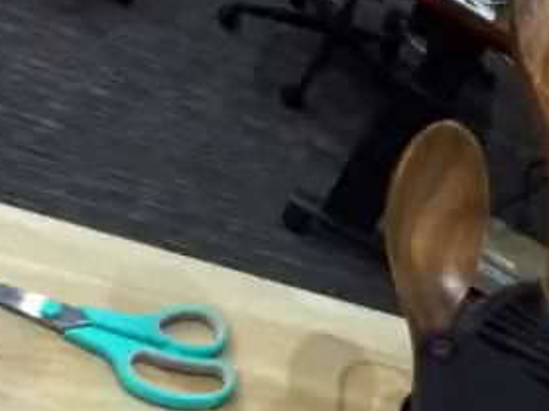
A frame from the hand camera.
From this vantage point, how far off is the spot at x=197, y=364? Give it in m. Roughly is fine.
Looking through the camera, the spot at x=197, y=364 is about 0.47 m away.

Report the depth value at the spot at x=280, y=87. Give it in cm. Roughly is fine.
The spot at x=280, y=87 lies at roughly 239 cm from the camera.

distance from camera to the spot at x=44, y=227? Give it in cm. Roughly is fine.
Relative to the camera, the spot at x=44, y=227 sits at a depth of 52 cm.

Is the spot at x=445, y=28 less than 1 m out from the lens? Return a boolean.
false

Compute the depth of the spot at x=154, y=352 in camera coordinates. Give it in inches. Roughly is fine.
The distance between the lens and the spot at x=154, y=352 is 18 in.

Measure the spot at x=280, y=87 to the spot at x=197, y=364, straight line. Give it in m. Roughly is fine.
distance from the spot at x=280, y=87 to the spot at x=197, y=364 is roughly 1.98 m

